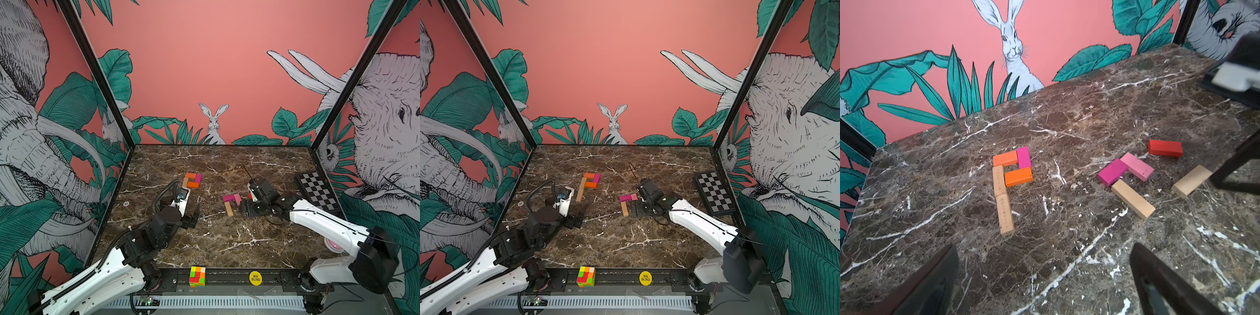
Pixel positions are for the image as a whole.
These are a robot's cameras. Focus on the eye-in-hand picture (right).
Let me know the depth of the five-block letter at (x=1018, y=177). (Unit: inches)
The camera is 15.4 inches from the five-block letter at (x=1018, y=177).
What lateral offset do the fingertips have to make up to be aligned with the five-block letter at (x=1018, y=177), in inches?
It's 2.1 inches left.
